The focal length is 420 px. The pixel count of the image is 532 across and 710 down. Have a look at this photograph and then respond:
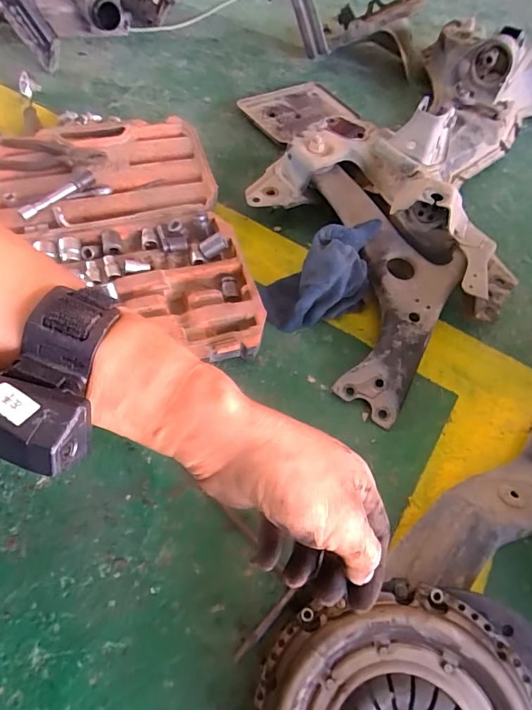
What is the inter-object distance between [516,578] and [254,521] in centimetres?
31.6

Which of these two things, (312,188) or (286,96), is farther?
(286,96)

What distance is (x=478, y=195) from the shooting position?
2.839ft

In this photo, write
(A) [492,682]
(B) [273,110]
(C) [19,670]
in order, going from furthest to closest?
(B) [273,110]
(C) [19,670]
(A) [492,682]

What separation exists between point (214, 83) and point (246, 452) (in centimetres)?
106.4

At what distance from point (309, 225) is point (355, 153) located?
150 mm

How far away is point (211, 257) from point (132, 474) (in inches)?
13.88

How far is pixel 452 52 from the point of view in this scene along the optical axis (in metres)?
1.013

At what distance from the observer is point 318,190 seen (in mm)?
755

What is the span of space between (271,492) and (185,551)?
35.6 centimetres

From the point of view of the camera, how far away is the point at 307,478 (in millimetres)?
197

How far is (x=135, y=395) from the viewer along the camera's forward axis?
213 millimetres

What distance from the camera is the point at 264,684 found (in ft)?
1.312

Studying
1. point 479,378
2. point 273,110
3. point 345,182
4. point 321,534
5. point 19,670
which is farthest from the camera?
point 273,110

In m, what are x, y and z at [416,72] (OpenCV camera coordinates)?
(0.385, -0.719, 1.063)

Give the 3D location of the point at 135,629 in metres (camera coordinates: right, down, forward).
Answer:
(-0.143, 0.299, 0.455)

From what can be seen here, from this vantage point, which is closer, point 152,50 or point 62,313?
point 62,313

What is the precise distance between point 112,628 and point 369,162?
797 millimetres

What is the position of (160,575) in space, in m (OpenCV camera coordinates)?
(-0.122, 0.255, 0.482)

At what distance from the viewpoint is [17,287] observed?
206 millimetres

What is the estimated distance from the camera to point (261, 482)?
0.656 feet

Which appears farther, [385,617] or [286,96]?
[286,96]

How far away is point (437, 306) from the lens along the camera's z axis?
646mm
